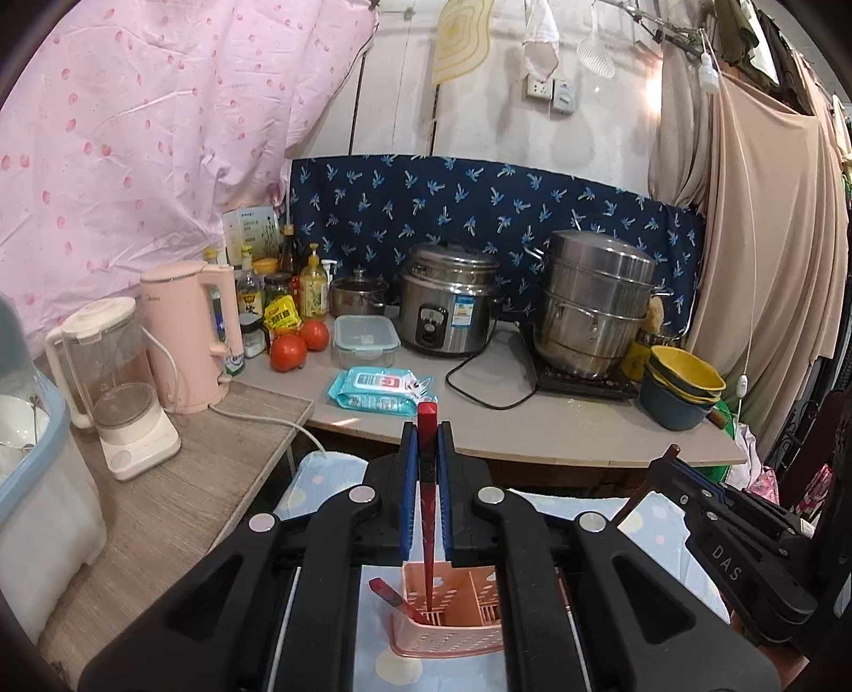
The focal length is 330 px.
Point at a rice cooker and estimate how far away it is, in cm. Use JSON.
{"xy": [448, 304], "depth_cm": 75.4}
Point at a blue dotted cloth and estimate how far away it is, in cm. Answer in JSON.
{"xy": [655, 525], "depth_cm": 39.8}
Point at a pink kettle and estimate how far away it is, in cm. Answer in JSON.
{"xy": [175, 291], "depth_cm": 38.4}
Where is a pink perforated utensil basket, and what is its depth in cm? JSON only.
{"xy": [466, 611], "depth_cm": 22.6}
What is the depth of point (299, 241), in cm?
102.4
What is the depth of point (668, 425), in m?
0.62
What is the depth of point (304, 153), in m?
0.97
